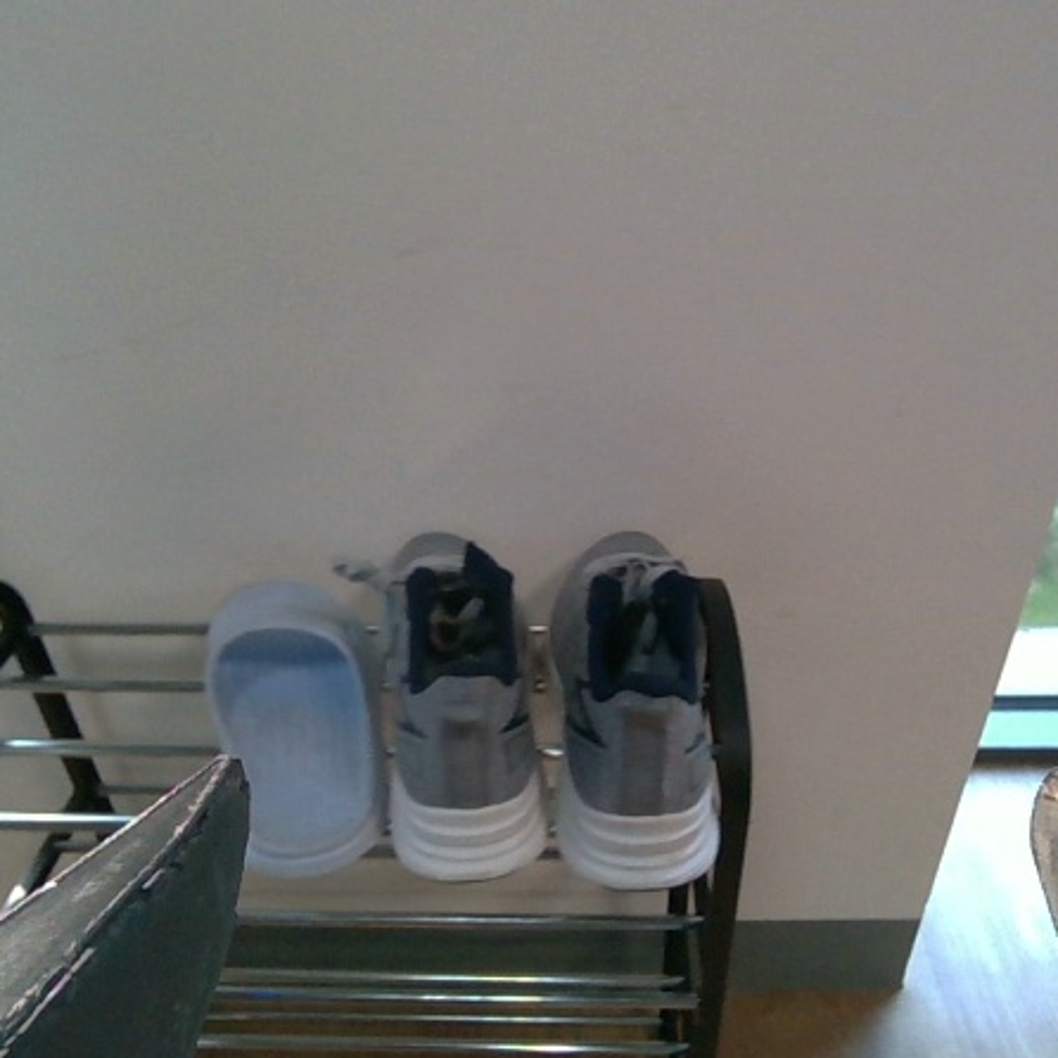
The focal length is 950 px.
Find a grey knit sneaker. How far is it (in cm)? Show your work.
Position in the image: (629, 639)
Edge pixels: (566, 713), (701, 708)
Size in pixels = √((701 - 566)² + (713 - 708)²) = 135 px
True size ≈ 7.5 cm
Depth = focal length · true size / size in pixels = 950 · 7.5 / 135 = 52.8 cm
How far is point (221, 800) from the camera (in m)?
0.091
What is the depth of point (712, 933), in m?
0.554
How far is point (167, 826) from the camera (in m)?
0.084
